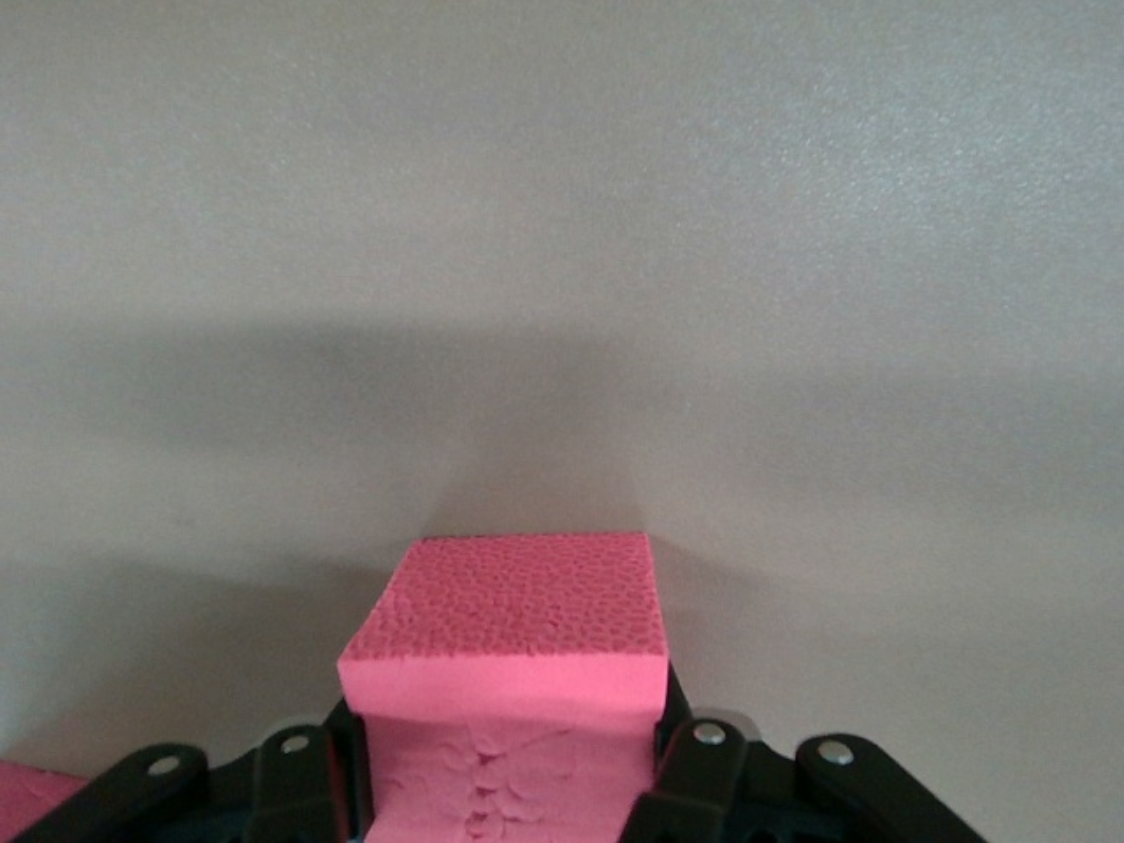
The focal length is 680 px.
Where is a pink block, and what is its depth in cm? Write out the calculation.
Pixel: (504, 668)
Endpoints: (345, 688), (664, 688)
Span in the image = 664 - 345 = 319 px
Real span ≈ 5.4 cm
Distance = focal length × real span / span in the image = 680 × 5.4 / 319 = 11.5 cm
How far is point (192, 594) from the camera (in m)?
0.187
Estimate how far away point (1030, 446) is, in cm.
15.9
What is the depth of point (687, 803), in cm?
9.0
